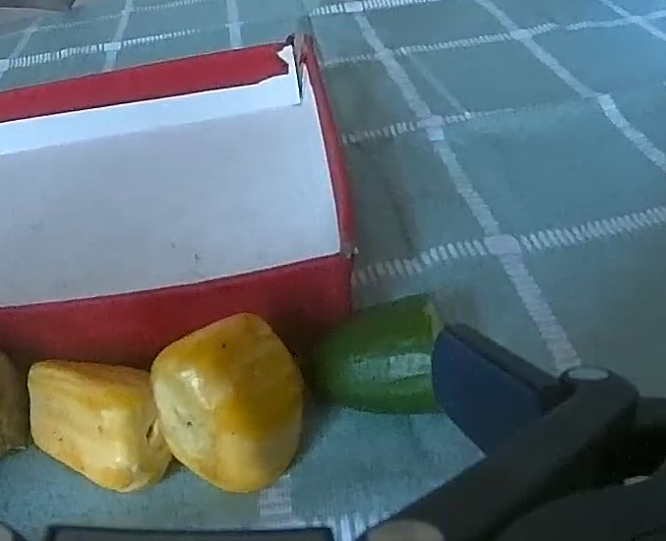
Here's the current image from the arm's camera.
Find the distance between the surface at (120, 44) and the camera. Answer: 50.8 cm.
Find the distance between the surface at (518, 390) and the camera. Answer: 10.5 cm.
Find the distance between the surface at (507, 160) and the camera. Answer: 31.3 cm.
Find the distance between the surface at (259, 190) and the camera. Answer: 30.7 cm.
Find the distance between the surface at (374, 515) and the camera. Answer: 17.4 cm.
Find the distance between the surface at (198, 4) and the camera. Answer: 58.1 cm.
